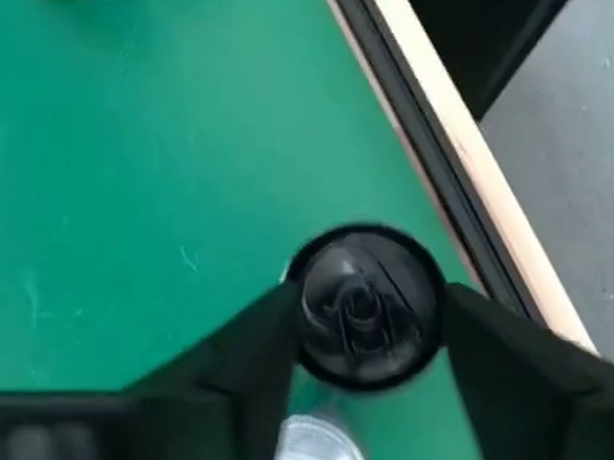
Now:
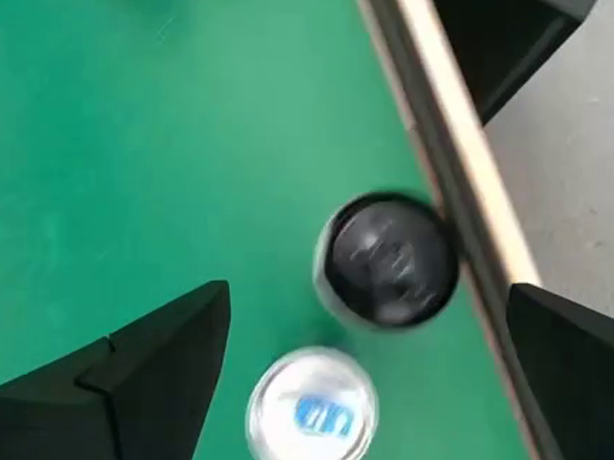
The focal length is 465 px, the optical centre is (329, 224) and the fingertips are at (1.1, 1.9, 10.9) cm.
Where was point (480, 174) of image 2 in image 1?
[479, 171]
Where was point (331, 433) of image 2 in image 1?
out of view
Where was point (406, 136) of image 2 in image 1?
[395, 134]
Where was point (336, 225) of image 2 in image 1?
[297, 274]
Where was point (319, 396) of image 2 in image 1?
out of view
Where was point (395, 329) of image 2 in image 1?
[380, 388]
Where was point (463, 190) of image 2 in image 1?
[461, 188]
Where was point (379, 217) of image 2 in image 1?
[344, 250]
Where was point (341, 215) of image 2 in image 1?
[299, 261]
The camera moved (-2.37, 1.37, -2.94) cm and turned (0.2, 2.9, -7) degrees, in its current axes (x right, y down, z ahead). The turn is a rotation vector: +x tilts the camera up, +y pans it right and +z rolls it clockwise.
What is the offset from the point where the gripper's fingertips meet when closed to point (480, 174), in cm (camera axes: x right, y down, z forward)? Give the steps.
In image 1: (479, 171)
Lens distortion: small
Corrected for the turn = (479, 171) rotated by (-0.2, -2.9, 7) degrees = (459, 190)
Disparity in x = 459 − 480 = -21 px
Pixels from centre = 459 − 329 = 130 px
Depth = (focal length × move right − pixels from centre × move ahead) / disparity = (465 × (-2.37) − 130 × (-2.94)) / (-21) = (-1102.05 − (-382.2)) / (-21) = -719.85 / (-21) = 34.3 cm
Right of the camera = (x − centre x) × depth / focal length = (480 − 329) × 34.3 / 465 = 11.1 cm
Down from the camera = (y − centre y) × depth / focal length = (174 − 224) × 34.3 / 465 = -3.7 cm
From the fingertips = (right, down, depth) − fingertips = (11.1, -3.7, 34.3) − (1.1, 1.9, 10.9) = (10.0, -5.6, 23.4) cm
Between the fingers? no
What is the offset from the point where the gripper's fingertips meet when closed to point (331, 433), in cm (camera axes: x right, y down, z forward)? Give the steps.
In image 1: out of view, so can't triangulate
Depth ≈ 18.9 cm
Right of the camera = (x − centre x) × depth / focal length = (331 − 329) × 18.9 / 465 = 0.1 cm
Down from the camera = (y − centre y) × depth / focal length = (433 − 224) × 18.9 / 465 = 8.5 cm
From the fingertips = (right, down, depth) − fingertips = (0.1, 8.5, 18.9) − (1.1, 1.9, 10.9) = (-1.0, 6.6, 8.0) cm
Between the fingers? no
